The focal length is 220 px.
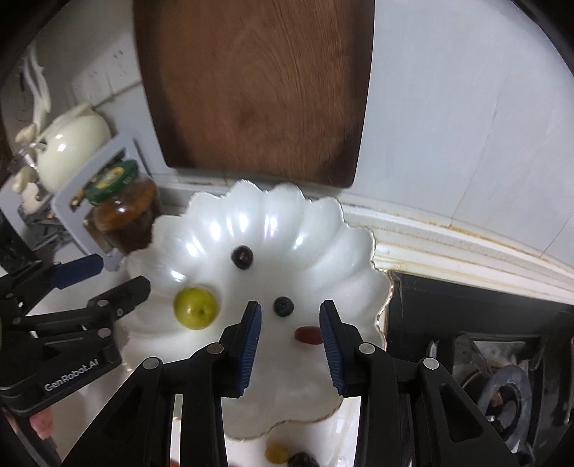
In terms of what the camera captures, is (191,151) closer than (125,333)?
No

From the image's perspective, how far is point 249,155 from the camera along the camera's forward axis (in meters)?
0.235

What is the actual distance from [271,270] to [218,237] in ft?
0.280

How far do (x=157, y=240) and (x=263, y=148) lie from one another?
171mm

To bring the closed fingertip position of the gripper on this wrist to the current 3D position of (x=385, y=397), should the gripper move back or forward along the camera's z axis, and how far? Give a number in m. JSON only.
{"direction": "back", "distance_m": 0.078}

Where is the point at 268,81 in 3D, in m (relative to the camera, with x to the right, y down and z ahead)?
(-0.019, -0.154, 0.162)

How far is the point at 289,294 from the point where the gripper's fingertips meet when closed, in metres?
0.124

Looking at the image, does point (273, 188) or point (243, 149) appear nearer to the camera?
point (243, 149)

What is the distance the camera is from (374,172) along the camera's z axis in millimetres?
242

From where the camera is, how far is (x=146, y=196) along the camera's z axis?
22.7cm

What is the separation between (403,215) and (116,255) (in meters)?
0.442

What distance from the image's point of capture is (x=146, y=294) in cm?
13.1

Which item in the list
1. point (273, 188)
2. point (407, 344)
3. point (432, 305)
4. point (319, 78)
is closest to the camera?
point (319, 78)

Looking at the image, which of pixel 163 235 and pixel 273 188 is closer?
pixel 163 235

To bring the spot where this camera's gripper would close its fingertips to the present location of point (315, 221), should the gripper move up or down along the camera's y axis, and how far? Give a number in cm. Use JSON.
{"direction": "up", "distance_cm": 6.9}

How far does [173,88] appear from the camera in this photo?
7.11 inches

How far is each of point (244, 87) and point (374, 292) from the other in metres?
0.236

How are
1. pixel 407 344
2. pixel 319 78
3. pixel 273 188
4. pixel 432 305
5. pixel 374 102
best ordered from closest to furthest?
pixel 319 78 → pixel 374 102 → pixel 407 344 → pixel 432 305 → pixel 273 188

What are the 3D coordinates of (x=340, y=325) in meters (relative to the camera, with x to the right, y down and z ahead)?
(0.023, 0.036, 0.095)

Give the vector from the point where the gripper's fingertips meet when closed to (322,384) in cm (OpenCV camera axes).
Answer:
(2.7, 8.0, 3.4)

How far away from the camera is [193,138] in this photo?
9.18 inches

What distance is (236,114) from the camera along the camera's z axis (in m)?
0.197

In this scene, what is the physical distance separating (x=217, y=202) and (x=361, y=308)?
219mm

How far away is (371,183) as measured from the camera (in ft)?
0.837

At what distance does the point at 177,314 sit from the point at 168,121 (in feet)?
0.763

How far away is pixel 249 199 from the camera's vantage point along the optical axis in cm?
28.8

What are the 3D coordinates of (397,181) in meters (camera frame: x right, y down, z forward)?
(0.131, -0.081, 0.239)
